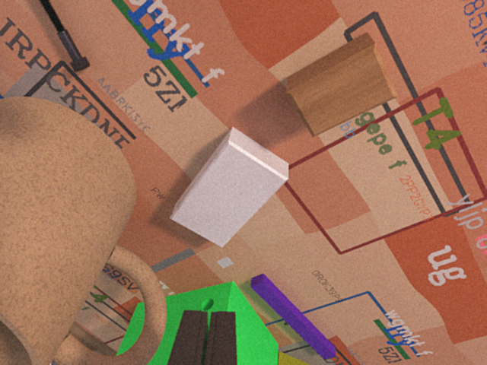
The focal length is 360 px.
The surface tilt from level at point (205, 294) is 90°.
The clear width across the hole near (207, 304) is 0.3 in.
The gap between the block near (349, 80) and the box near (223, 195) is 0.8 in.
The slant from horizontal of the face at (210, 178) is 0°.
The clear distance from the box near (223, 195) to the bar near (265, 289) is 1.4 in.
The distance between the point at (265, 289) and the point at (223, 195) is 2.8 in.
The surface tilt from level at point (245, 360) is 90°.
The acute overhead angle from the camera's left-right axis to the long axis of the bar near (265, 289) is 53°.
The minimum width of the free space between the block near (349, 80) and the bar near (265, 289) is 3.7 in.
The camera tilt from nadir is 36°.
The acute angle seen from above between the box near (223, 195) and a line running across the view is 56°.
